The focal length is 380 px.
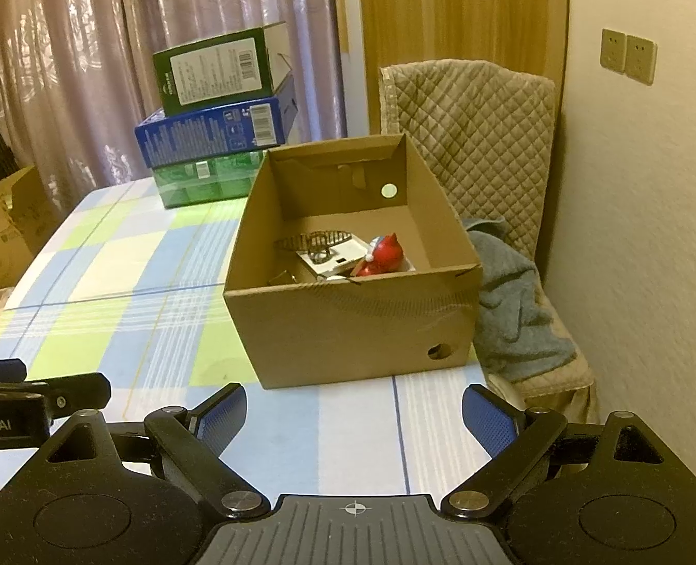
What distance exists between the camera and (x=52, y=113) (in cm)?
136.4

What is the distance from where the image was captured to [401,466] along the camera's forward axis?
1.013 feet

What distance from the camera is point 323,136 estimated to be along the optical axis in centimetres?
170.3

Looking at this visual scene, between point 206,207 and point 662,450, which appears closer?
point 662,450

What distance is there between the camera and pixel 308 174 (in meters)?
0.58

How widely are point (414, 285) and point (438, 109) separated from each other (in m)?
0.62

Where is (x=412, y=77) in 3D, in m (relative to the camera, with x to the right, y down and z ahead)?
(0.135, -0.434, 0.732)

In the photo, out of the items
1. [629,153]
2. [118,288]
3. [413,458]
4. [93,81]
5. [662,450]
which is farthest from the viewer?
[93,81]

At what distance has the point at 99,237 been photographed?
0.69 m

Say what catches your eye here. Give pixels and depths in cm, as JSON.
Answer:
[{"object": "grey cloth", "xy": [511, 311], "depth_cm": 78.4}, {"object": "quilted chair", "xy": [469, 140], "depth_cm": 81.1}, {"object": "open cardboard box", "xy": [356, 322], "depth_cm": 32.7}]

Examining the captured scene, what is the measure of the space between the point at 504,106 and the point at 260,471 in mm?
845

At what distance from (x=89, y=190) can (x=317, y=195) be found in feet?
5.74

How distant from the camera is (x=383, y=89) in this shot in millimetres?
775

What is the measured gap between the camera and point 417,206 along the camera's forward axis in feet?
1.82

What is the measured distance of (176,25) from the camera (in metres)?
1.25

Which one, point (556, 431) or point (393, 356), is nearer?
point (556, 431)

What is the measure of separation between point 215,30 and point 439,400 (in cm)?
163.7

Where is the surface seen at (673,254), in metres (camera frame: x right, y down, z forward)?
(0.608, -0.060, 0.536)
